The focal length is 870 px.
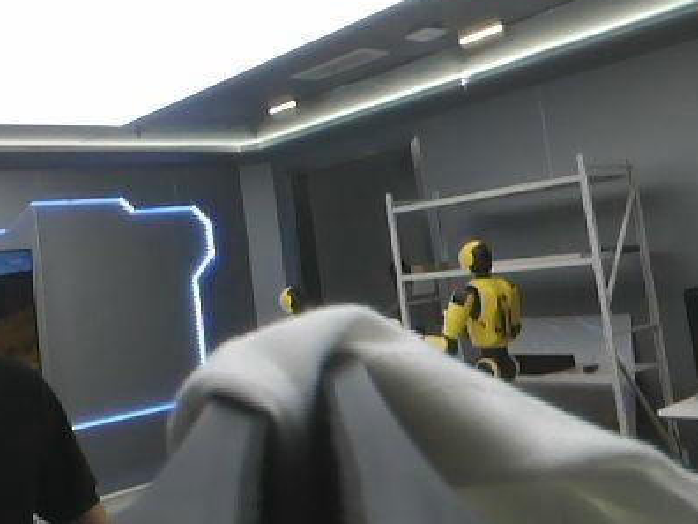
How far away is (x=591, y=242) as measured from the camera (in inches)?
188.05

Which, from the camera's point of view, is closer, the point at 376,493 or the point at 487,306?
the point at 376,493

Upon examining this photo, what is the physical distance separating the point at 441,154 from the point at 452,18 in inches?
62.65

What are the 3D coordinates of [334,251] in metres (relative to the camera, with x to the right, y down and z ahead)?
(-0.110, -0.078, 6.395)

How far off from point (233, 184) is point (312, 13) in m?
3.400

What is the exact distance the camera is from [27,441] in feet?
3.846

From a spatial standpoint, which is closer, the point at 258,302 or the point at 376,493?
the point at 376,493

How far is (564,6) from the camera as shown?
4293 mm

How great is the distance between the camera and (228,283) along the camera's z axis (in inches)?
253.45

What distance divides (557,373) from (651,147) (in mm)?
1326

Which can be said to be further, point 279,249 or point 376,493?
point 279,249

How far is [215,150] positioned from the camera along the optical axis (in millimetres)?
6143

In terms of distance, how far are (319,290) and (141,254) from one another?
1.327 meters

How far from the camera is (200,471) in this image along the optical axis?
0.282 feet

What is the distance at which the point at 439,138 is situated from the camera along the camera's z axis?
5720 millimetres

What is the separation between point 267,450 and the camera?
0.310ft

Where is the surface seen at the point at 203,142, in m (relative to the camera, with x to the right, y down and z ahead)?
(-1.020, -0.841, 6.022)

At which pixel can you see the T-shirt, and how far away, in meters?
(496, 441), 0.125 meters
